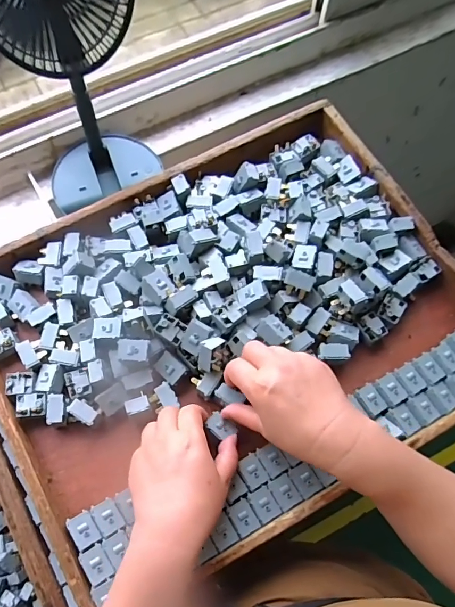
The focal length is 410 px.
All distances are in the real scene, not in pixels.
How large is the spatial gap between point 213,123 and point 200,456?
0.57 meters

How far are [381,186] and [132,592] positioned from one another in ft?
1.57

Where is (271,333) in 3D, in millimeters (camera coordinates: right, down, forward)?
(42, 33, 408)

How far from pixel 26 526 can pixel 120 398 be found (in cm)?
16.0

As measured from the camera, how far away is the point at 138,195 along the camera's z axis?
0.49m

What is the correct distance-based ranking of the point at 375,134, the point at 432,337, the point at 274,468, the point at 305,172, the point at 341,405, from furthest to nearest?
the point at 375,134, the point at 305,172, the point at 432,337, the point at 274,468, the point at 341,405

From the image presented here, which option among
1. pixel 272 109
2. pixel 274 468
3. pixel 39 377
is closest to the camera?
pixel 274 468

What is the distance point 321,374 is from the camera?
1.132ft

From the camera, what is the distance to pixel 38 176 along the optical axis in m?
0.67

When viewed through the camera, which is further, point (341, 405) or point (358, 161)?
point (358, 161)

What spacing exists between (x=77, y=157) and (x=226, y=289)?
36.6cm

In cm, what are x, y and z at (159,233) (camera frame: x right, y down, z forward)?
(-7.7, -7.1, 48.4)

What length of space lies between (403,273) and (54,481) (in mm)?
422

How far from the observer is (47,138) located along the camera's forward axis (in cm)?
65.5

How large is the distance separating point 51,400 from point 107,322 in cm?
9.5

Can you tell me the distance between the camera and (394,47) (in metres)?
0.81

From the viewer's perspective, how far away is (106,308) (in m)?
0.43

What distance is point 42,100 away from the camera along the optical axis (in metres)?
0.69

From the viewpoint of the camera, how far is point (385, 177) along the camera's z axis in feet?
1.66

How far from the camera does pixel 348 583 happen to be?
1.087ft

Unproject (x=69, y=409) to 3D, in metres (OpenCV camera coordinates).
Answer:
(-0.157, 0.107, 0.390)

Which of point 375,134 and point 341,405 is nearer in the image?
point 341,405

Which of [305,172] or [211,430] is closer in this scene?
[211,430]
